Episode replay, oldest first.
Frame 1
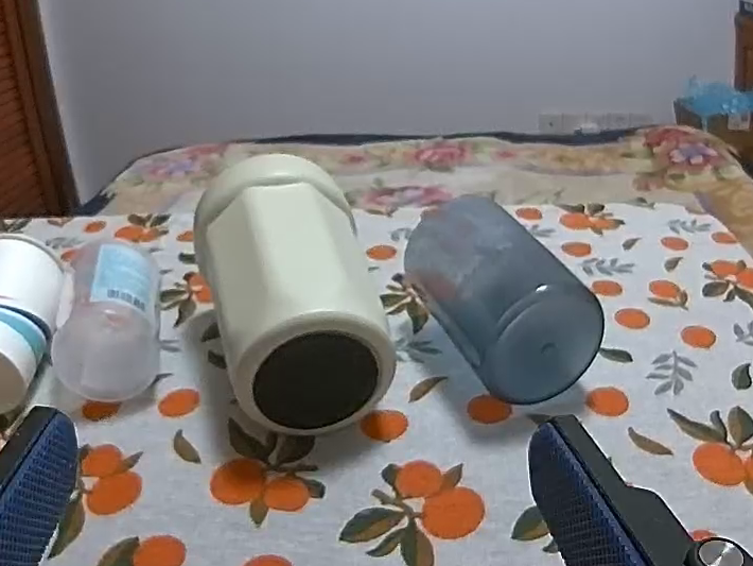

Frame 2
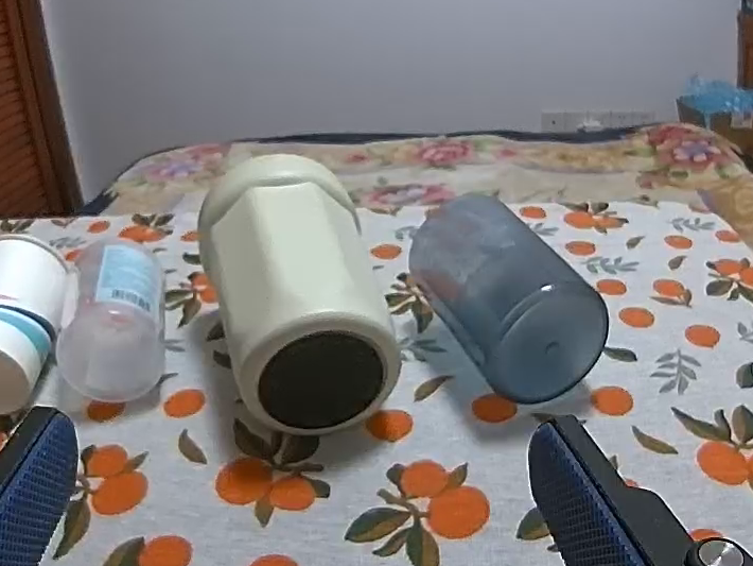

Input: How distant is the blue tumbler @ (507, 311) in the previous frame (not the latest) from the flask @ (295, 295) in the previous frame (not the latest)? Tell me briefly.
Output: 9 cm
